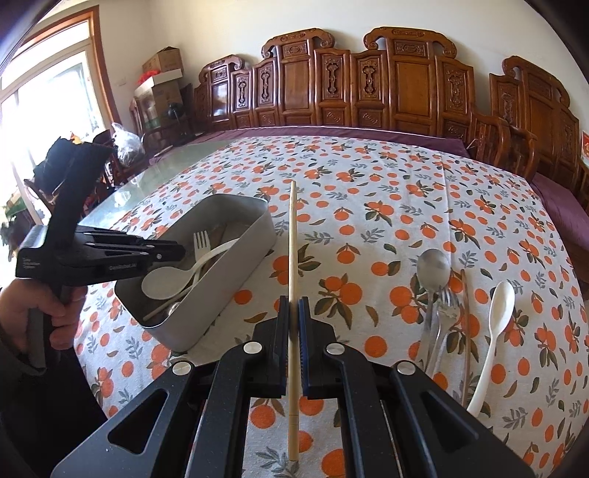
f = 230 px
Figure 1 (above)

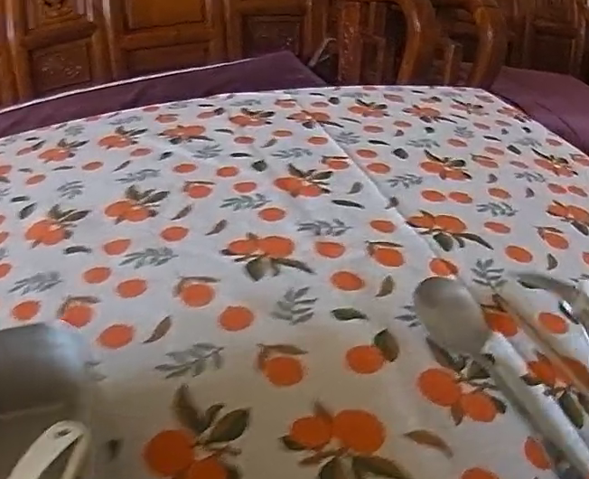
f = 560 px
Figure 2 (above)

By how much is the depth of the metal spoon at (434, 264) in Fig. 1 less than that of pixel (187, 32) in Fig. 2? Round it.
100cm
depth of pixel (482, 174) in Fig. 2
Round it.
approximately 50cm
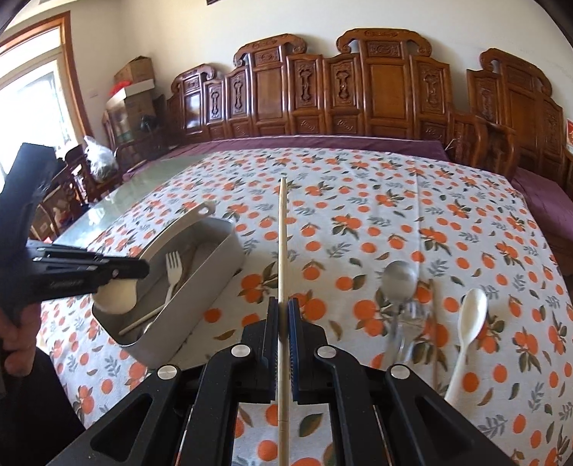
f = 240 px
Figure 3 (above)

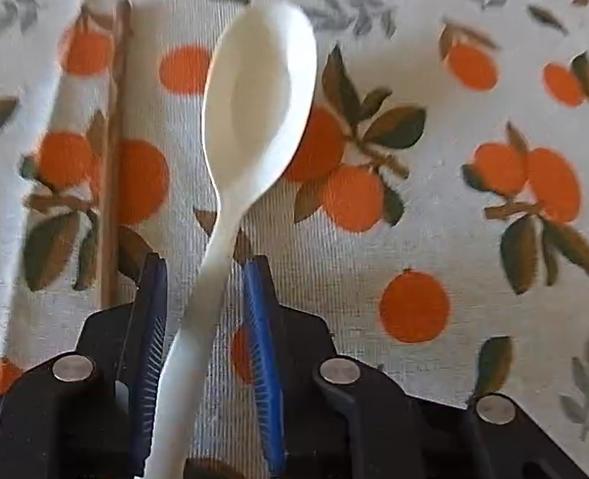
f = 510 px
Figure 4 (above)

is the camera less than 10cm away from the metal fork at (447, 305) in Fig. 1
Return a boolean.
false
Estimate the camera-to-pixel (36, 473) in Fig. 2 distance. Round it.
approximately 20cm
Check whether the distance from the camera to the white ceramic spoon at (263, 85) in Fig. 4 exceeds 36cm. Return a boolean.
false
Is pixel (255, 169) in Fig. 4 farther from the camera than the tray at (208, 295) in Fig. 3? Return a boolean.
false
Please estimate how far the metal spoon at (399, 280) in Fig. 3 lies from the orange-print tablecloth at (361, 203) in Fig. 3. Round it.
approximately 19cm
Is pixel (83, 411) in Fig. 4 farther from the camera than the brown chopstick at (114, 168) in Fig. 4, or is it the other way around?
the brown chopstick at (114, 168) in Fig. 4
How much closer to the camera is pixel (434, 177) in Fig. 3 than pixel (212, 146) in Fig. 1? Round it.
34cm
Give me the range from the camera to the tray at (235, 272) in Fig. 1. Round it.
approximately 24cm
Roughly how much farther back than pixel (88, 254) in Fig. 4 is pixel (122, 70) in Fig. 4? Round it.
approximately 2cm
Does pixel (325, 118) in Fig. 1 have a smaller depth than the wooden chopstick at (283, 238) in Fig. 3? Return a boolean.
false
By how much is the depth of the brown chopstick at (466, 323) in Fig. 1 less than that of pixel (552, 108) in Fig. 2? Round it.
84cm
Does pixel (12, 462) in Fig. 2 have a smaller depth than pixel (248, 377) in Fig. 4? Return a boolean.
false
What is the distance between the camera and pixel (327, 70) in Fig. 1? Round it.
approximately 102cm
